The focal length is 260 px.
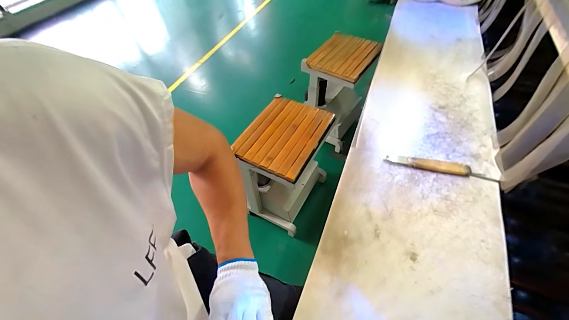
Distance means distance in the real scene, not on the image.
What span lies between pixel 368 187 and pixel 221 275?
329 millimetres

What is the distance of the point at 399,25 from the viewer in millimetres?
895

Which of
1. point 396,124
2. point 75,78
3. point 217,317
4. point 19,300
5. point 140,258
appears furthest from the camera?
point 396,124

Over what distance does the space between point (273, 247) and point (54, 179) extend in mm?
1154

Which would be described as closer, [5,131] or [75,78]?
[5,131]

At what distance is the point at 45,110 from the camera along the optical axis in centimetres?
18.9

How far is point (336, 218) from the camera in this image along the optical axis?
486 mm

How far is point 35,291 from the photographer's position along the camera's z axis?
184 mm

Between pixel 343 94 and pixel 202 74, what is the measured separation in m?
1.302

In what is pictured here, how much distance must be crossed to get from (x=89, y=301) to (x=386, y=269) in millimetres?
404

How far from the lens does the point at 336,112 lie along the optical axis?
1533mm

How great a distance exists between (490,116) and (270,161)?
64.0cm

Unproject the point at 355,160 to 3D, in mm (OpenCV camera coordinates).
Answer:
(160, 0, 575)

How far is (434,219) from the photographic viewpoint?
479 mm

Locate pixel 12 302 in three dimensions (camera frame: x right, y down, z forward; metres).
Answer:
(-0.182, 0.095, 0.171)

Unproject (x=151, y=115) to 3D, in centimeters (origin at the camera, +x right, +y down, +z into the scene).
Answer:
(-14.4, -4.9, 27.6)

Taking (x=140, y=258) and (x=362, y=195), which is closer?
(x=140, y=258)

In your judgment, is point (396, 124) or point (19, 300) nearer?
point (19, 300)

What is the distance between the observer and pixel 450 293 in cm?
39.8

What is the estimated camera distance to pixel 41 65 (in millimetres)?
191

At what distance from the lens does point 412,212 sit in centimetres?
48.7

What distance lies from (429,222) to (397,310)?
6.69 inches

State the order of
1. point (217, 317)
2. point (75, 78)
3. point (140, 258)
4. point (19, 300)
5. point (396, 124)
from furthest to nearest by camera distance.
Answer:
point (396, 124)
point (217, 317)
point (140, 258)
point (75, 78)
point (19, 300)
